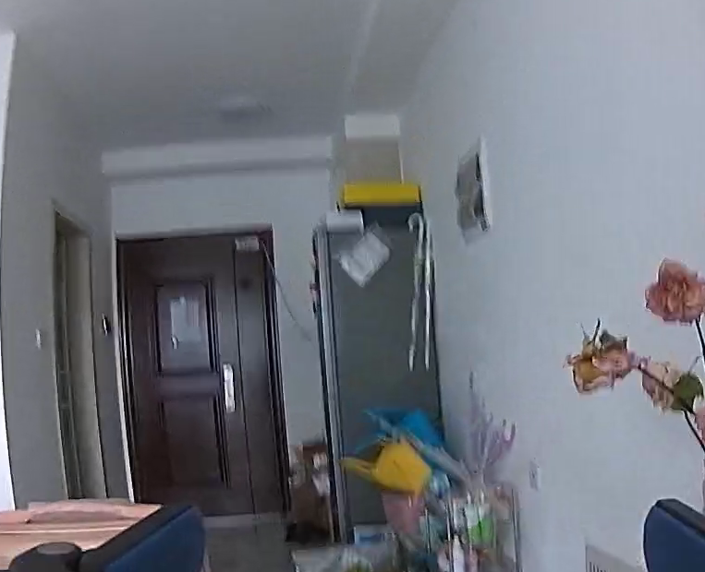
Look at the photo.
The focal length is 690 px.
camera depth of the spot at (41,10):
2.66 m
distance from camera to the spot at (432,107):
3.20 m
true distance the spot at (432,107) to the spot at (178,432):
2.99 m
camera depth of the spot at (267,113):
4.22 m
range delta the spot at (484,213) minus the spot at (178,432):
-2.33 m
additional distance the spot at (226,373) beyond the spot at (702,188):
3.77 m
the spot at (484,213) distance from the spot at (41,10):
2.11 m
